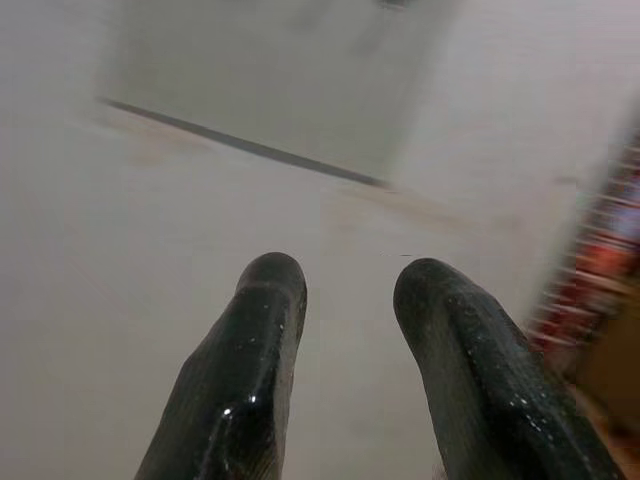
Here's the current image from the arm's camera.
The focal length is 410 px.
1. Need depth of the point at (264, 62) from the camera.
approx. 38.3 cm
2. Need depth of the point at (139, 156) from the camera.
approx. 40.1 cm
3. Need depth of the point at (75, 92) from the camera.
approx. 36.7 cm
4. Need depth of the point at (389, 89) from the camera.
approx. 41.6 cm
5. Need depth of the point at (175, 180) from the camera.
approx. 41.7 cm
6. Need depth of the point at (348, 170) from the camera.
approx. 44.4 cm
